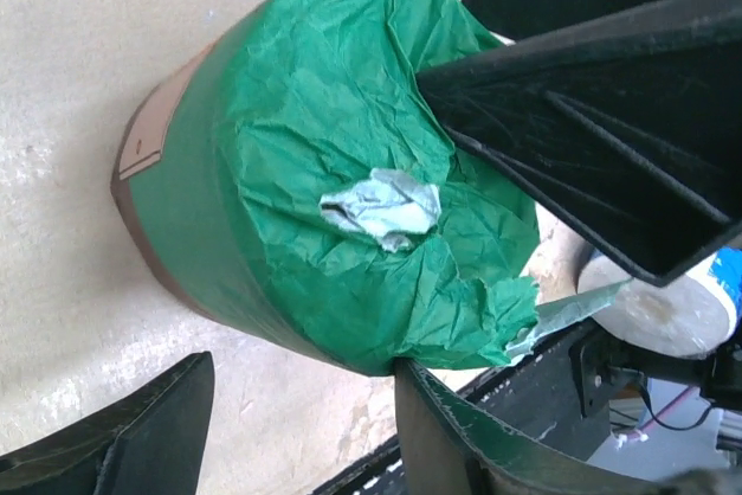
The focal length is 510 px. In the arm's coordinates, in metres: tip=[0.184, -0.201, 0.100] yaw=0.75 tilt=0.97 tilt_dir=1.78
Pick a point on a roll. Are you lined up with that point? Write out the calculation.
Roll: pixel (678, 319)
Where the gripper would land if lowered vertically: (303, 363)
Offset right in the image ≈ 0.352 m
Offset up in the image ≈ -0.015 m (as if seen from straight overhead; perspective puts the point's pixel above the landing spot)
Image right, in the arm's axes = (cos(yaw), sin(yaw)) = (cos(0.75), sin(0.75)) = (0.732, 0.682)
Image up, in the arm's axes = (-sin(yaw), cos(yaw)) = (-0.682, 0.732)
Move = offset right × image right + offset up × image up = 0.352 × (0.732, 0.682) + (-0.015) × (-0.682, 0.732) = (0.268, 0.229) m
Target = tip + move = (0.184, -0.201) + (0.268, 0.229) = (0.452, 0.028) m
Distance to move = √(0.268² + 0.229²) = 0.353 m
Lined up (within 0.02 m)? 0.353 ≥ 0.02, so no
